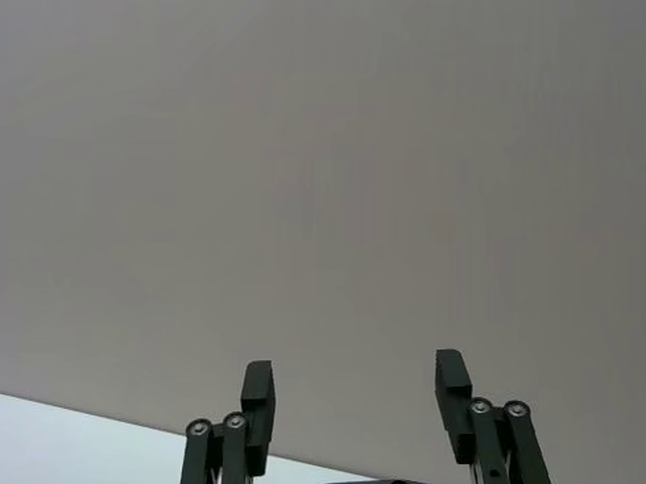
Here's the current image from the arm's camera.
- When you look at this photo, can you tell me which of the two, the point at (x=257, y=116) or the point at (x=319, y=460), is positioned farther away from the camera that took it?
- The point at (x=319, y=460).
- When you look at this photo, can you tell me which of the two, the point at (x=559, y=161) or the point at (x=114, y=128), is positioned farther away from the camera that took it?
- The point at (x=114, y=128).
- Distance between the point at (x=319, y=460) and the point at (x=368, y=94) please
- 10.9 inches.
